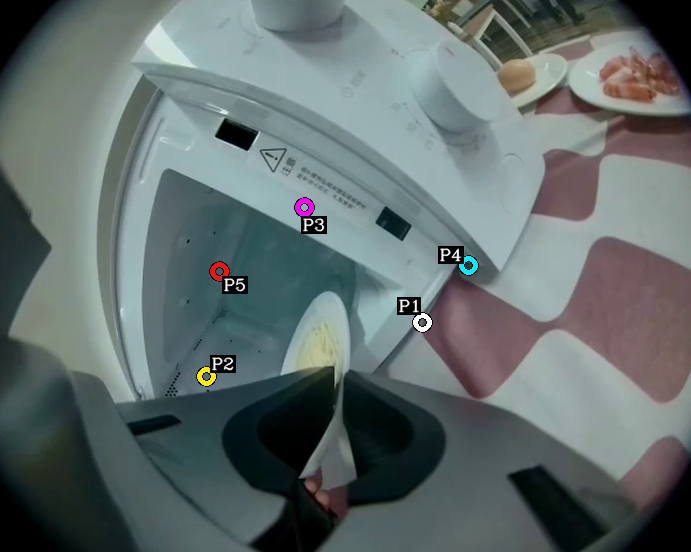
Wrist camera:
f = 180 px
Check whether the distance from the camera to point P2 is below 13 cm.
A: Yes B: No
B
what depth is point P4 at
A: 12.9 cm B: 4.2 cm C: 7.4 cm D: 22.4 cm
A
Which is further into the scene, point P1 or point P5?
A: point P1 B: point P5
B
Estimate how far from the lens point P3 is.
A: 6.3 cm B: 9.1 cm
B
